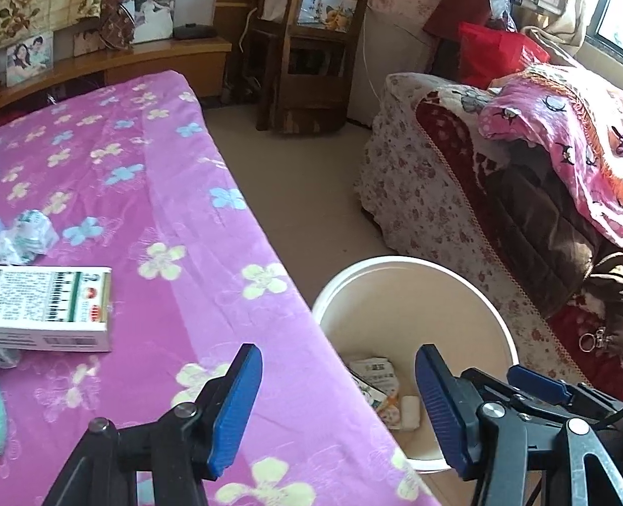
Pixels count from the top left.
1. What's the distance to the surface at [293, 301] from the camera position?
21.9 cm
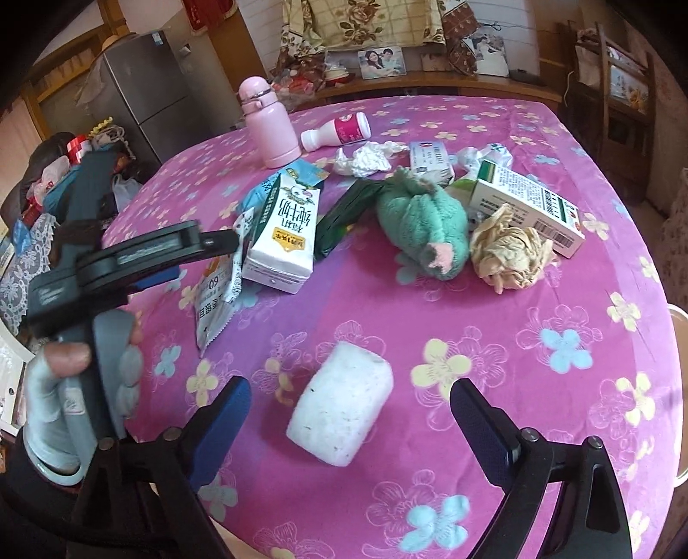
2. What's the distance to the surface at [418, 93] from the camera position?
102.5 cm
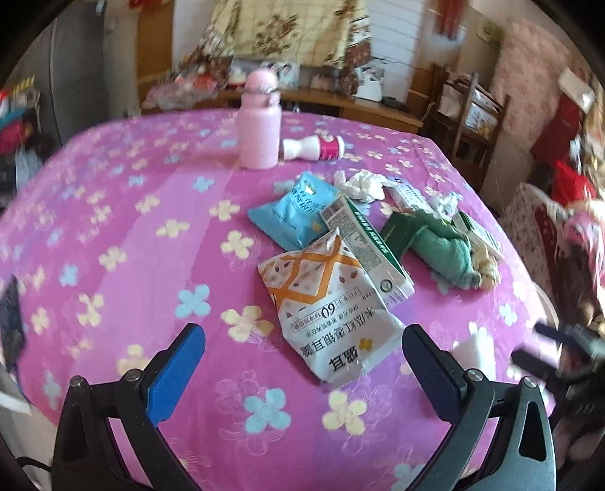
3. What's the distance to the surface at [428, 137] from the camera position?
138.2 cm
